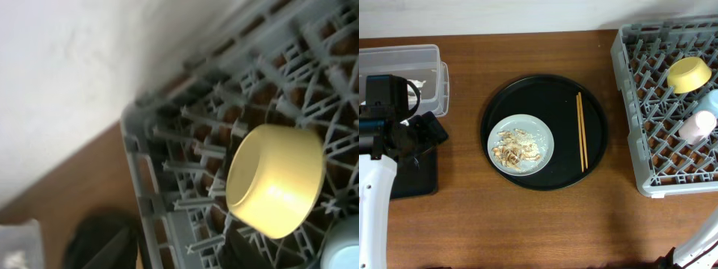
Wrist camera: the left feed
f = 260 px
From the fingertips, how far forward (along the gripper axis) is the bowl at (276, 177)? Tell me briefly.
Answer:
The axial distance from the jaws to the bowl at (276, 177) is 13.0 cm.
